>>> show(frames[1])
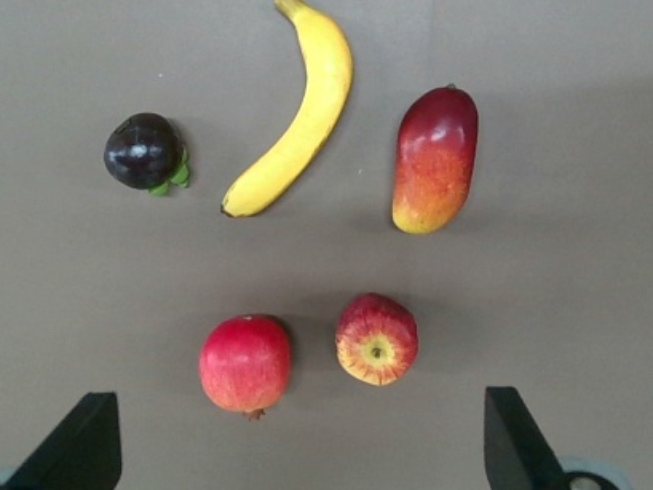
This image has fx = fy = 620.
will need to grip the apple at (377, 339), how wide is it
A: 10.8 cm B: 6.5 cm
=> B
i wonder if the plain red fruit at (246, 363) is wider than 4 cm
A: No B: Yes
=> B
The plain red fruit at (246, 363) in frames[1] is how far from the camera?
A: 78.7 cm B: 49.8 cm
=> B
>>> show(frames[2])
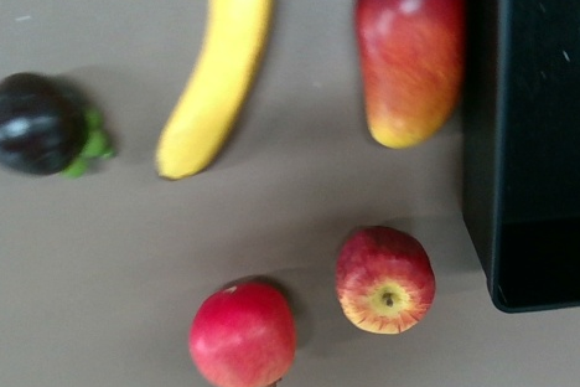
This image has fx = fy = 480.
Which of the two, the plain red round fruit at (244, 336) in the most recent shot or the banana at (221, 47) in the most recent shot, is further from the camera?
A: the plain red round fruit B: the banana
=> A
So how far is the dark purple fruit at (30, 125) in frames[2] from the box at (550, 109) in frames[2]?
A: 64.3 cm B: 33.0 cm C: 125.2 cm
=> B
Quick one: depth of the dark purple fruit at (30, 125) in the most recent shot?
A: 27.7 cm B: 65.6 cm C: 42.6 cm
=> A
